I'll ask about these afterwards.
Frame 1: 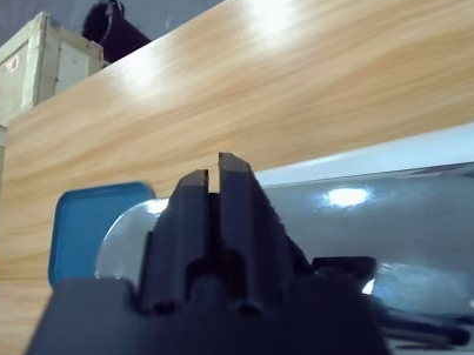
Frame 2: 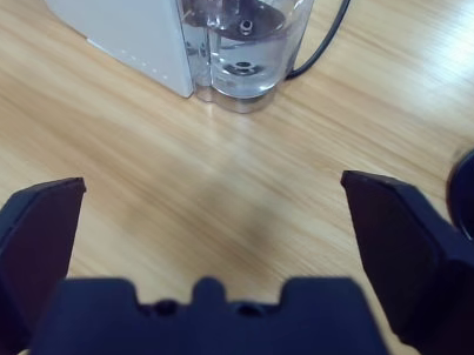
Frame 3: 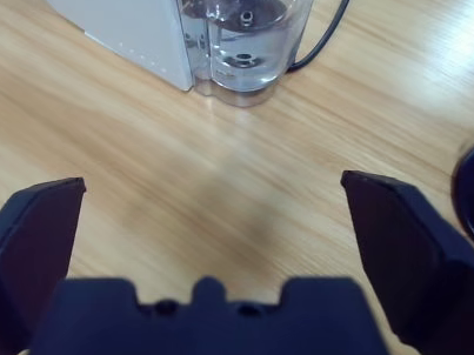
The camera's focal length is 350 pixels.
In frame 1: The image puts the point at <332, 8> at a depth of 16 inches.
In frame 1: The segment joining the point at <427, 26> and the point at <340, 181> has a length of 11 inches.
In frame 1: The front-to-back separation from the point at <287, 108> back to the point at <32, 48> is 30 inches.
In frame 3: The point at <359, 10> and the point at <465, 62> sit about 4 inches from each other.
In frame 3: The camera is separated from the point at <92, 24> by 12 inches.
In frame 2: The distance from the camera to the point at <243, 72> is 10 inches.
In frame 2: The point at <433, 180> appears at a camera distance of 12 inches.
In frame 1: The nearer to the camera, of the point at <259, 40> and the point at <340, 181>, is the point at <340, 181>.
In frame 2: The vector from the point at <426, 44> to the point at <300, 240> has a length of 9 inches.
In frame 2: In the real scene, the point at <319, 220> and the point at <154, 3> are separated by 8 inches, point to point.
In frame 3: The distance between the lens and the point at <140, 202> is 11 inches.
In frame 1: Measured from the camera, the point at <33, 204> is 25 inches away.
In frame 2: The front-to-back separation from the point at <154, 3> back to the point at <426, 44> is 5 inches.
